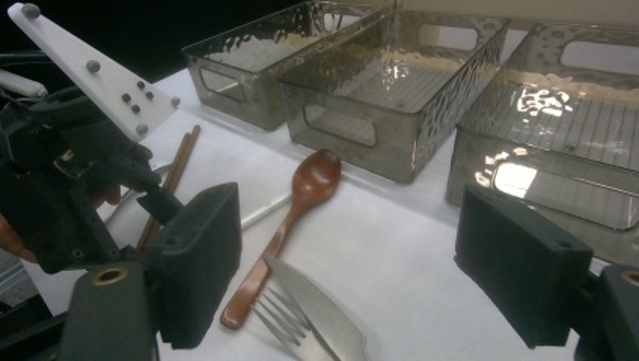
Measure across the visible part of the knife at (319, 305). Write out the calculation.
Real span ~ 1.8 cm
Edges: (307, 316), (329, 297)
Apparent span = sqrt((329 - 307)**2 + (316 - 297)**2) = 29 px
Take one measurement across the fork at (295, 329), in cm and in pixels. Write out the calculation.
Real span ~ 2.1 cm
Edges: (281, 342), (306, 320)
Apparent span = sqrt((306 - 281)**2 + (342 - 320)**2) = 33 px
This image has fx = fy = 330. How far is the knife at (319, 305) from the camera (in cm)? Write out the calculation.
Depth = focal length * real span / apparent span = 330 * 1.8 / 29 = 20.5 cm
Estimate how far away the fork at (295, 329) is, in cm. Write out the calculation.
Depth = focal length * real span / apparent span = 330 * 2.1 / 33 = 21.0 cm
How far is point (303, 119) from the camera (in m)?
0.336
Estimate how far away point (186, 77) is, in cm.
55.1
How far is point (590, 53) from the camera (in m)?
0.367
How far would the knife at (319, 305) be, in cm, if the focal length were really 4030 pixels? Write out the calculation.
Depth = focal length * real span / apparent span = 4030 * 1.8 / 29 = 250.1 cm
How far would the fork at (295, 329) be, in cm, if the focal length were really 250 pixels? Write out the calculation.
Depth = focal length * real span / apparent span = 250 * 2.1 / 33 = 15.9 cm
